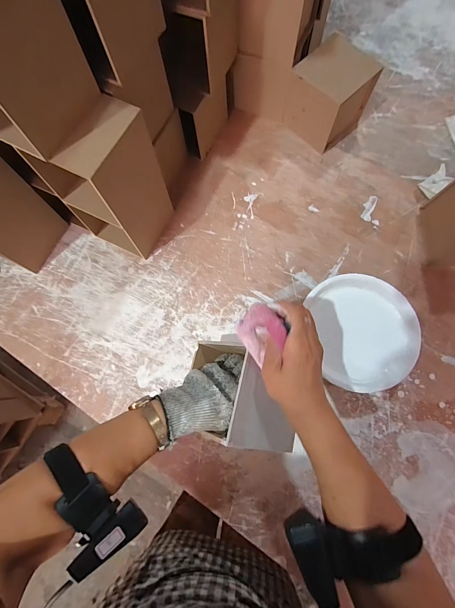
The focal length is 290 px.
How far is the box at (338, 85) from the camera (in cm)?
53.2
